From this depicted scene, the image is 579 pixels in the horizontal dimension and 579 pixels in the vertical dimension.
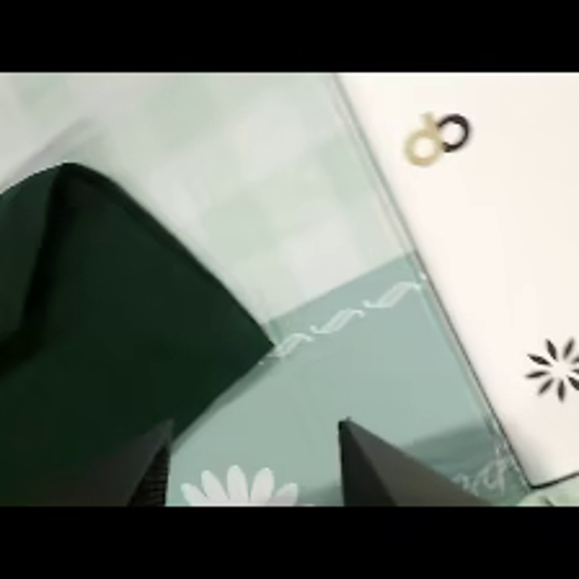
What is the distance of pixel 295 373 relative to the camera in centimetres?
37.9

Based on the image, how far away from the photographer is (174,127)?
37.6 centimetres

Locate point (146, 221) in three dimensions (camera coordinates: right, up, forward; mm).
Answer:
(-70, 68, 393)

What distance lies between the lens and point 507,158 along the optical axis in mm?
322

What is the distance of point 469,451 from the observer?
34.9cm

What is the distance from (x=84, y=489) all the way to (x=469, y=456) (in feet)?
0.893

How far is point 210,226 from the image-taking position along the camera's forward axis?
380 mm

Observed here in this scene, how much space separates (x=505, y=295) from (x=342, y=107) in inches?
5.61

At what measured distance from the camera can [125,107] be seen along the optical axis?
1.259ft

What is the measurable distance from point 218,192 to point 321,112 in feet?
0.260

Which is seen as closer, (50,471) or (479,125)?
(479,125)

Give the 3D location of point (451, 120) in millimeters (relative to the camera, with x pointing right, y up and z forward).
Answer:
(110, 112, 328)

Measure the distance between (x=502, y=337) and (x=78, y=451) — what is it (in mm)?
303

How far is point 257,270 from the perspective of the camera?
376 millimetres

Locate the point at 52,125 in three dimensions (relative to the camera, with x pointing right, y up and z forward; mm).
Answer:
(-134, 134, 402)

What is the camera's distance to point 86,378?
428mm

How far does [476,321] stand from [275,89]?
0.594ft

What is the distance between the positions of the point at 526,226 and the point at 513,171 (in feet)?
0.099

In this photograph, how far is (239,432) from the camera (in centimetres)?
39.9
